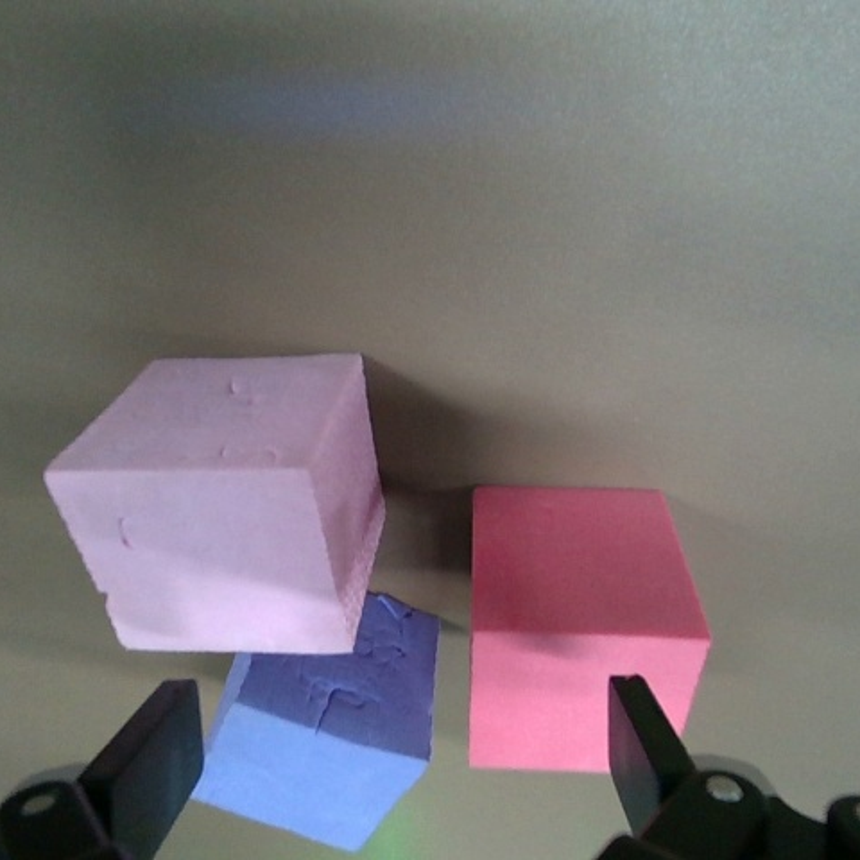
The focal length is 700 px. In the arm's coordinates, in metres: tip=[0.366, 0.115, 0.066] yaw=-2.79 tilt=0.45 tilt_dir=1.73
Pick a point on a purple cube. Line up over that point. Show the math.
Purple cube: at (330, 742)
Where the gripper would land: (435, 504)
Gap right in the image ≈ -0.026 m
Gap up in the image ≈ -0.045 m
Image right, in the arm's axes = (cos(yaw), sin(yaw)) = (cos(-2.79), sin(-2.79)) = (-0.939, -0.344)
Image up, in the arm's axes = (-sin(yaw), cos(yaw)) = (0.344, -0.939)
Move = gap right * image right + gap up * image up = -0.026 * (-0.939, -0.344) + (-0.045) * (0.344, -0.939) = (0.009, 0.051) m
New position = tip + move = (0.366, 0.115) + (0.009, 0.051) = (0.375, 0.166) m
Length of the move = sqrt(0.009^2 + 0.051^2) = 0.052 m
Lined up before the move (within 0.02 m)? 0.052 >= 0.02, so no
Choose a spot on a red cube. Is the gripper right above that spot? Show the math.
Red cube: at (579, 617)
Where the gripper would land: (435, 504)
Gap right in the image ≈ 0.041 m
Gap up in the image ≈ 0.007 m, ignoring height (the point only appears below the landing spot because of the viewpoint)
Image right, in the arm's axes = (cos(yaw), sin(yaw)) = (cos(-2.79), sin(-2.79)) = (-0.939, -0.344)
Image up, in the arm's axes = (-sin(yaw), cos(yaw)) = (0.344, -0.939)
Move = gap right * image right + gap up * image up = 0.041 * (-0.939, -0.344) + 0.007 * (0.344, -0.939) = (-0.036, -0.021) m
New position = tip + move = (0.366, 0.115) + (-0.036, -0.021) = (0.330, 0.094) m
Length of the move = sqrt((-0.036)^2 + (-0.021)^2) = 0.042 m
Lined up (within 0.02 m)? 0.042 >= 0.02, so no
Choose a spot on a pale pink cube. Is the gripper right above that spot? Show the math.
Pale pink cube: at (223, 509)
Where the gripper would land: (435, 504)
Gap right in the image ≈ -0.042 m
Gap up in the image ≈ 0.040 m
Image right, in the arm's axes = (cos(yaw), sin(yaw)) = (cos(-2.79), sin(-2.79)) = (-0.939, -0.344)
Image up, in the arm's axes = (-sin(yaw), cos(yaw)) = (0.344, -0.939)
Move = gap right * image right + gap up * image up = -0.042 * (-0.939, -0.344) + 0.040 * (0.344, -0.939) = (0.053, -0.023) m
New position = tip + move = (0.366, 0.115) + (0.053, -0.023) = (0.419, 0.092) m
Length of the move = sqrt(0.053^2 + (-0.023)^2) = 0.058 m
Lined up (within 0.02 m)? 0.058 >= 0.02, so no
